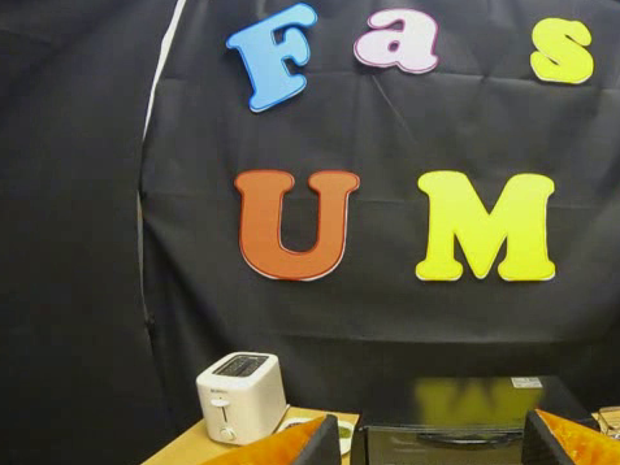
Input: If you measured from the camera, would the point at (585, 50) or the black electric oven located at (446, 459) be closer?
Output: The black electric oven located at (446, 459)
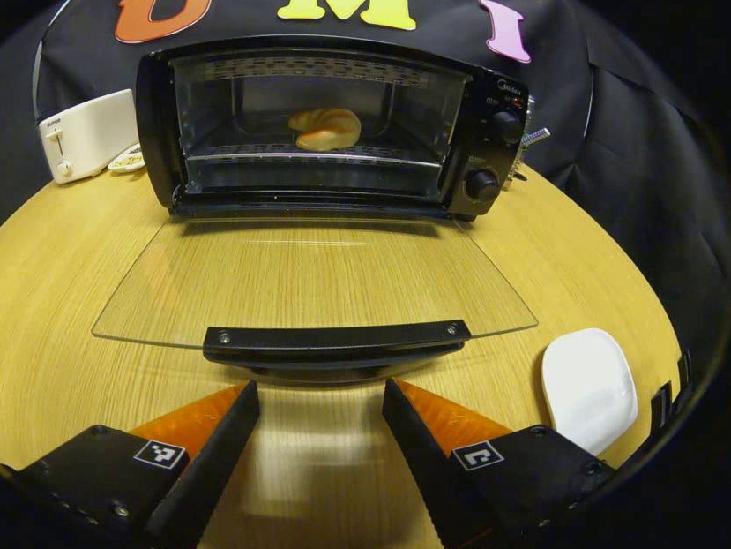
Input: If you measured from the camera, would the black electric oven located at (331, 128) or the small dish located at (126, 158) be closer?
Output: The black electric oven
